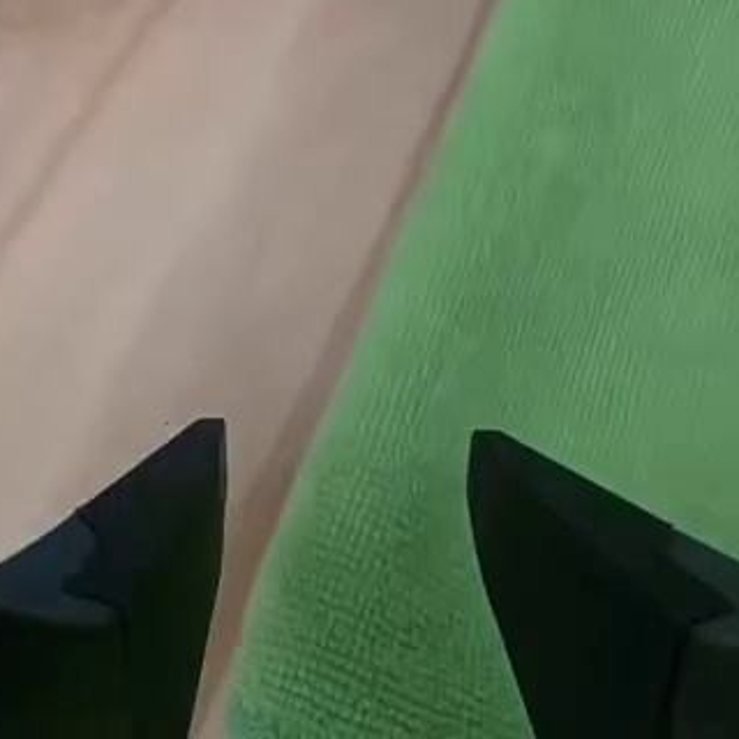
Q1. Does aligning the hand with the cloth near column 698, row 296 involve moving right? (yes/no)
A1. Yes

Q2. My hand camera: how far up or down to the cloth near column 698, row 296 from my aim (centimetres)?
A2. Looks like 0.9 cm up.

